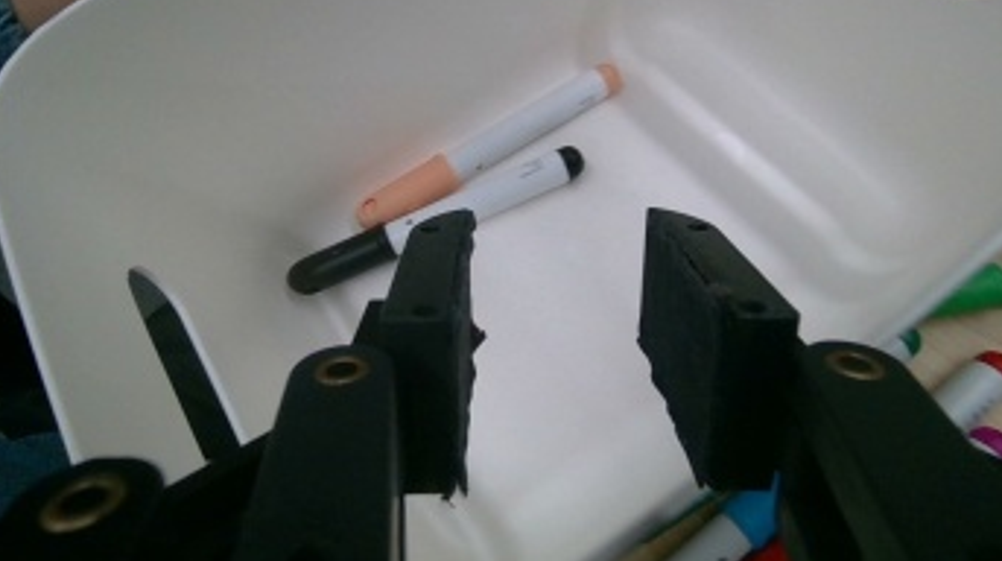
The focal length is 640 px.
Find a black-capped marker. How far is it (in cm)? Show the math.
Location: (512, 188)
Edges: (290, 284), (578, 157)
Span in pixels = √((578 - 290)² + (284 - 157)²) = 315 px
True span ≈ 13.2 cm
Distance from the camera = focal length × true span / span in pixels = 640 × 13.2 / 315 = 26.8 cm
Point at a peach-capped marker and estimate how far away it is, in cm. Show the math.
Location: (433, 179)
Edges: (359, 221), (616, 76)
Span in pixels = √((616 - 359)² + (221 - 76)²) = 295 px
True span ≈ 13.2 cm
Distance from the camera = focal length × true span / span in pixels = 640 × 13.2 / 295 = 28.6 cm
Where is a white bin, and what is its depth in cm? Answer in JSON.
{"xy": [863, 112], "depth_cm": 24.3}
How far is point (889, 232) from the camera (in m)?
0.246
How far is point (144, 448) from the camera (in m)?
0.145
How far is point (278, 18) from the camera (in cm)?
19.6
